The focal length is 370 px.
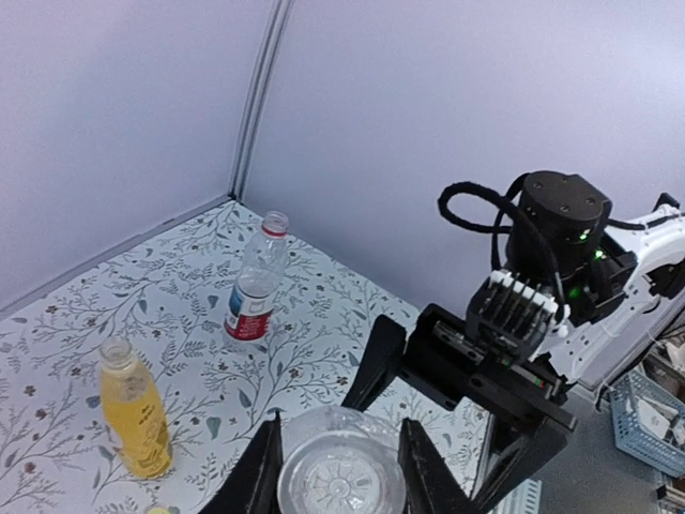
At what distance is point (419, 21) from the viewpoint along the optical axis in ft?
1.868

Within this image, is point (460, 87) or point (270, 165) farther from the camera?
point (270, 165)

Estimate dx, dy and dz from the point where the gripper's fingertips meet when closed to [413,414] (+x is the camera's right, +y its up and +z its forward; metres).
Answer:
(0.116, -0.201, 0.429)

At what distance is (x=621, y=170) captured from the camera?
51.0 cm

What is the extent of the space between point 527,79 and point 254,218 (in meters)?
0.632

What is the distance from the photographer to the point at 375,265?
0.818 metres

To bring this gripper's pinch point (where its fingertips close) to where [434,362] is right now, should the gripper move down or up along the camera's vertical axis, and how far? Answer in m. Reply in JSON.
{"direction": "down", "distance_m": 0.021}

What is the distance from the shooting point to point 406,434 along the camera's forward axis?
8.3 centimetres

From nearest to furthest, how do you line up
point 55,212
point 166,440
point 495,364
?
point 495,364 → point 166,440 → point 55,212

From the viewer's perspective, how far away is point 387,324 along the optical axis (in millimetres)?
215

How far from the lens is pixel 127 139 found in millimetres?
522

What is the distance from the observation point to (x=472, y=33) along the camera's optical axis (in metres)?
0.539

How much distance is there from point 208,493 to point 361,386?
0.961 feet

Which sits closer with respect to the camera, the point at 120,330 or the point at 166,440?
the point at 166,440

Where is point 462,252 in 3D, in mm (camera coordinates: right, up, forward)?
(252, 0, 714)

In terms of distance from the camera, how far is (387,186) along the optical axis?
733 millimetres

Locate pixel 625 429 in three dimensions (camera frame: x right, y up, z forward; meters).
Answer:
(0.613, -0.380, 0.550)

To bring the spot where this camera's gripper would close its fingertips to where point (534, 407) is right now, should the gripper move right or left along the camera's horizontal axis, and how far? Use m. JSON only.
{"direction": "right", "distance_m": 0.109}

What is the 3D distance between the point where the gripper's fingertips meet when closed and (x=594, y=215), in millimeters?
197

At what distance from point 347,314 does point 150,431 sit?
0.431 meters

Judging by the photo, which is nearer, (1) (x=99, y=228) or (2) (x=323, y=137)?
(1) (x=99, y=228)

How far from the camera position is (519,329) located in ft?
0.431

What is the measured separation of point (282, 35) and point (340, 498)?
2.688 ft

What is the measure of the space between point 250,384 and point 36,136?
463 millimetres

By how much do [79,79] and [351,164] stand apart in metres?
0.536

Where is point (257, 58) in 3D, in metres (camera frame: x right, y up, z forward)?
(-0.177, 0.420, 0.703)

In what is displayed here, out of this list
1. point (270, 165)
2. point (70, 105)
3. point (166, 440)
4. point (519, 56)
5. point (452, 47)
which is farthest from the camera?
point (270, 165)
